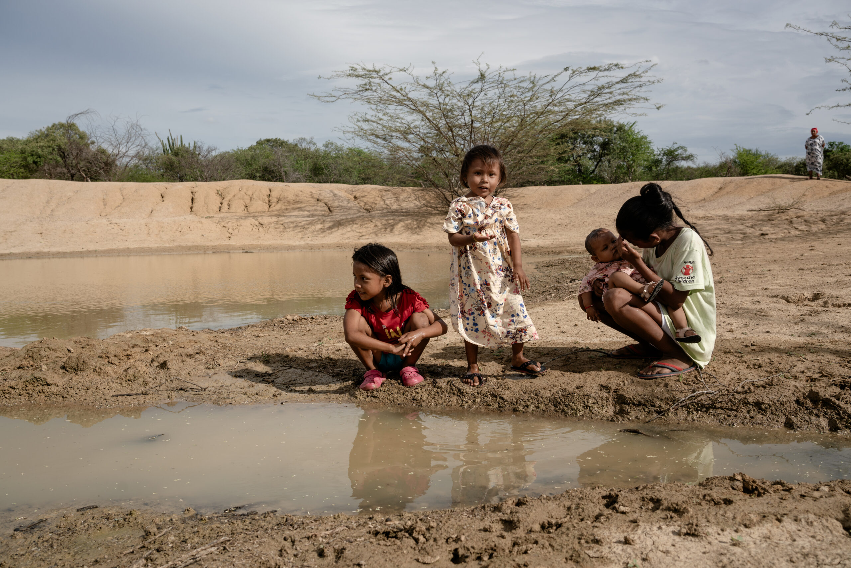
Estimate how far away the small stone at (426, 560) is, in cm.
180.3
